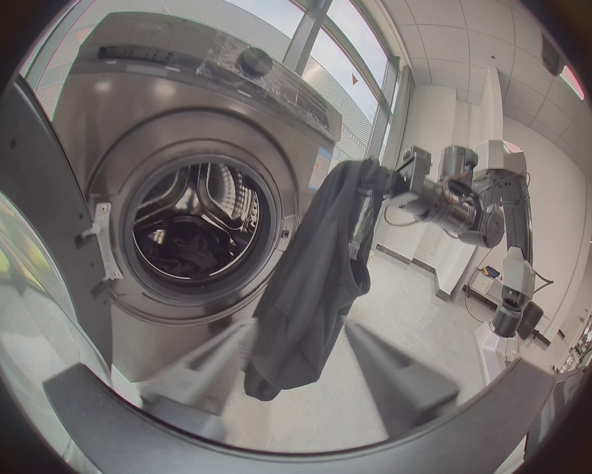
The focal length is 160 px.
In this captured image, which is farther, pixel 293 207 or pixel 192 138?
pixel 293 207

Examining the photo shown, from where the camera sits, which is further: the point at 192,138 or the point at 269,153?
the point at 269,153

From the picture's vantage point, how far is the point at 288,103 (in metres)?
0.268

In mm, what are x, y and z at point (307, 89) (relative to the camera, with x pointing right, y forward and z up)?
(27, 279, 325)

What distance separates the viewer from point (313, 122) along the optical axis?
32.1 cm

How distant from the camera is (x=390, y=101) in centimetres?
152.0

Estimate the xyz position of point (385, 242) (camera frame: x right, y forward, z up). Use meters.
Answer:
(1.258, 2.077, -0.097)

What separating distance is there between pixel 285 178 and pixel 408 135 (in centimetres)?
232.0

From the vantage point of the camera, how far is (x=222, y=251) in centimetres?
46.5

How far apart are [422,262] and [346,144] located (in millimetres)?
2047

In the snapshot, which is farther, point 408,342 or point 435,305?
point 435,305

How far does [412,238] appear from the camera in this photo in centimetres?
184.7

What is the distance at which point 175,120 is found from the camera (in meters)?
0.168

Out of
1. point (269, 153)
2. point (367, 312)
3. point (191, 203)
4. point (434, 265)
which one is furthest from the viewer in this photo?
point (434, 265)

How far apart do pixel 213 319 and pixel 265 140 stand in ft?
1.444

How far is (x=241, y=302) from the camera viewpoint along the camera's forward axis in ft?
1.366

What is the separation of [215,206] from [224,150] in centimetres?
34.2

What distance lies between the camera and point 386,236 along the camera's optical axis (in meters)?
2.051

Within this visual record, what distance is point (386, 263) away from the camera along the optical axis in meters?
1.847

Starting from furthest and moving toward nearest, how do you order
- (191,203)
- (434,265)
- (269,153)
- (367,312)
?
1. (434,265)
2. (367,312)
3. (191,203)
4. (269,153)

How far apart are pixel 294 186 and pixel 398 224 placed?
2.001 metres

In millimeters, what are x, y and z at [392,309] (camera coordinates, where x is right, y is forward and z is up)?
(715, 1017, -547)

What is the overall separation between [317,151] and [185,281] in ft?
1.527
